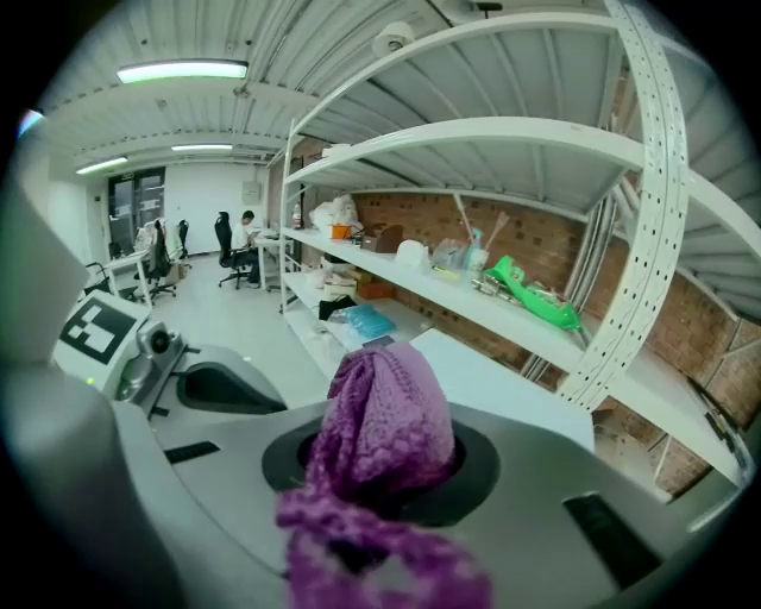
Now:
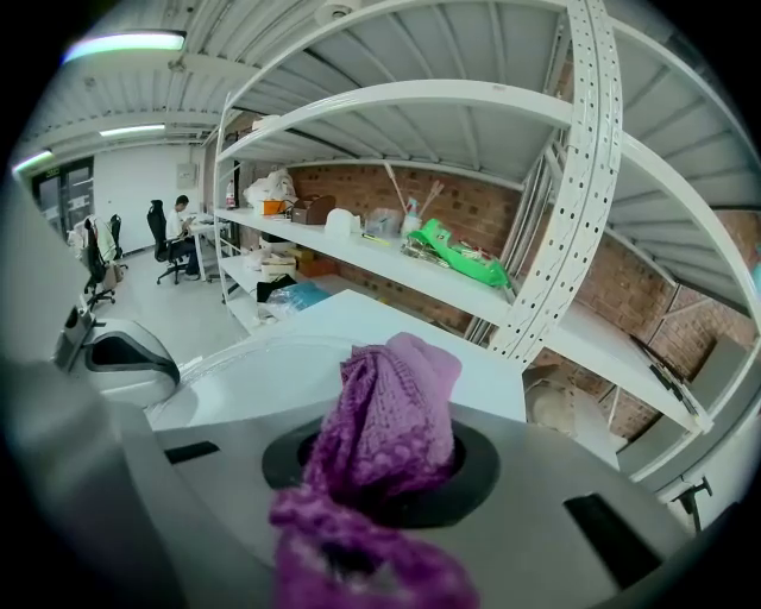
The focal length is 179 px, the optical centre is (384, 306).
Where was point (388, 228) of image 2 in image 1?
[455, 261]
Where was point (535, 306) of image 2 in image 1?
[606, 354]
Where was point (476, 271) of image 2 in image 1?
[549, 313]
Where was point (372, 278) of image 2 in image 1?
[428, 305]
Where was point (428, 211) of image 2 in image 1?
[493, 242]
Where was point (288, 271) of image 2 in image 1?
[348, 293]
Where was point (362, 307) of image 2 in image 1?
[449, 350]
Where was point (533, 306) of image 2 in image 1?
[604, 354]
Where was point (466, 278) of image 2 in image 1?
[538, 320]
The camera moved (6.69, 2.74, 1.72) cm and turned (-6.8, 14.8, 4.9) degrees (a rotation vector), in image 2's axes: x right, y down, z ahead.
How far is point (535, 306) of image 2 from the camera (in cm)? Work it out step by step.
Same point in image 1: (606, 354)
Lens distortion: too large to triangulate
Depth by eye ≈ 28.5 cm
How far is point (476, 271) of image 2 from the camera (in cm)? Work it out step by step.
Same point in image 1: (549, 313)
Lens distortion: too large to triangulate
Depth by eye ≈ 40.0 cm
